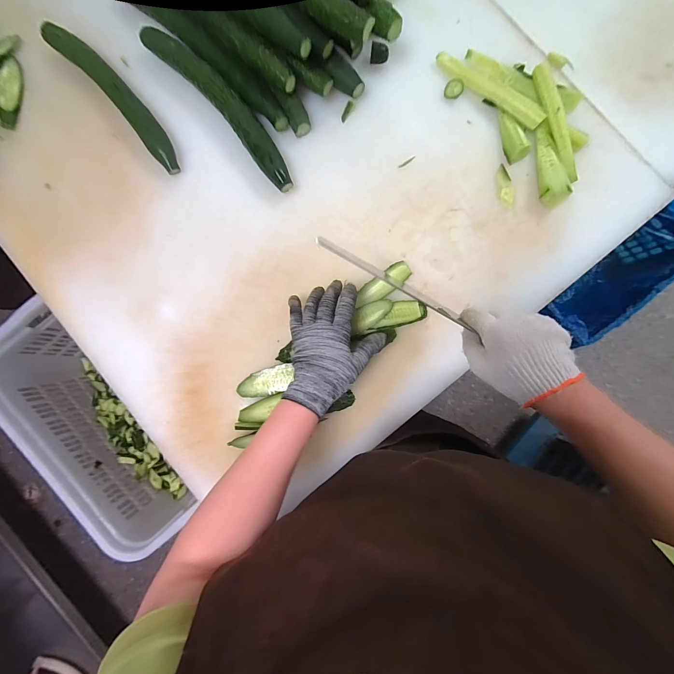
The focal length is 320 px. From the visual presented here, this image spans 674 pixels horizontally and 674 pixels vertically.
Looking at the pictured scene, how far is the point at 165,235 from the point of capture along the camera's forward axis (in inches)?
18.85

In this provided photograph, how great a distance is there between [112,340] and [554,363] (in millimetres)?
560

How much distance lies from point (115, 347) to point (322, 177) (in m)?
0.40

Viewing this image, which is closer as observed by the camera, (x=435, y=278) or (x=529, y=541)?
(x=529, y=541)

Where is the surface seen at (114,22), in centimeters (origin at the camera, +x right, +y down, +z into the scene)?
(-34.7, -49.0, 49.4)

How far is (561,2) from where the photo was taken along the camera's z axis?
494 millimetres

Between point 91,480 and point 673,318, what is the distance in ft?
7.25

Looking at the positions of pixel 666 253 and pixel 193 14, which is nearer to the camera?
pixel 193 14

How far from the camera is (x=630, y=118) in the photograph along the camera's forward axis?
0.49 m

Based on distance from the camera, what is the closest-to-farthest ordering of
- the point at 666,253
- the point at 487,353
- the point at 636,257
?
the point at 487,353
the point at 666,253
the point at 636,257

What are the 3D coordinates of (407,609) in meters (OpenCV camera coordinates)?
(0.032, 0.124, 0.144)

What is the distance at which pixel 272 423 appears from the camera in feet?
1.12

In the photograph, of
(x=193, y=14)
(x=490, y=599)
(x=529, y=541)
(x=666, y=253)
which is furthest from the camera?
(x=666, y=253)

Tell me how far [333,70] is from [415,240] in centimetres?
26.4

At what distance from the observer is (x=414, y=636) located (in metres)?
0.13

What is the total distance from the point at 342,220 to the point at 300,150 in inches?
4.79

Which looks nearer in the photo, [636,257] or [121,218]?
[121,218]

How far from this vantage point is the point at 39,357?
0.88 m

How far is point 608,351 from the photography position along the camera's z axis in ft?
4.50

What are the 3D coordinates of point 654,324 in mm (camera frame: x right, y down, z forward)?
(1373, -53, 1369)

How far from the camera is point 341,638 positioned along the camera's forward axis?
0.14 metres

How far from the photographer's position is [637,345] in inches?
53.25

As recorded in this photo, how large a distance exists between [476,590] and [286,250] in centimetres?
43.1
